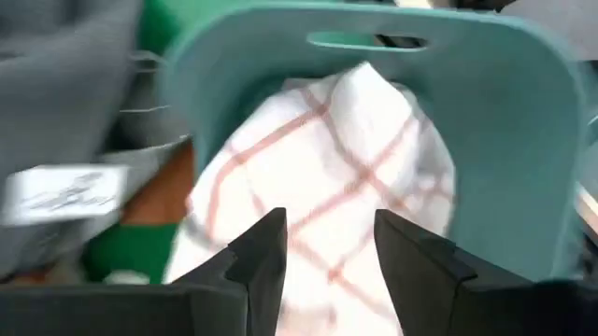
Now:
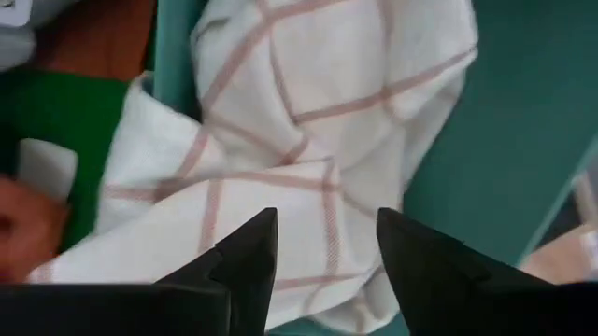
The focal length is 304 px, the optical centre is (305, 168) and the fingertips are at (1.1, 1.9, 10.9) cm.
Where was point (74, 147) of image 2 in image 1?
[145, 270]
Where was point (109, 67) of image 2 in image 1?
[167, 215]
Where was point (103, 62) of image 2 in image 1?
[163, 211]
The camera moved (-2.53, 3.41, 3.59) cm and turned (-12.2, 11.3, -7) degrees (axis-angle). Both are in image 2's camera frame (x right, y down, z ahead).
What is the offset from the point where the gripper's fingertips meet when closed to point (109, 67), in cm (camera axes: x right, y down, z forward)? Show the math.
Same point in image 1: (167, 215)
Lens distortion: small
Without the rotation = (167, 215) rotated by (12.2, -11.3, 7) degrees = (86, 128)
Disparity in y = 128 - 67 = 61 px
Pixels from centre = 128 - 168 = -40 px
Depth = (focal length × move down - pixels from centre × move ahead) / disparity = (304 × 3.41 - (-40) × 3.59) / 61 = (1036.64 - (-143.6)) / 61 = 1180.24 / 61 = 19.3 cm
Right of the camera ≈ -12.6 cm
Down from the camera ≈ -6.5 cm
From the fingertips = (right, down, depth) - fingertips = (-12.6, -6.5, 19.3) - (1.1, 1.9, 10.9) = (-13.7, -8.4, 8.4) cm
Between the fingers? no
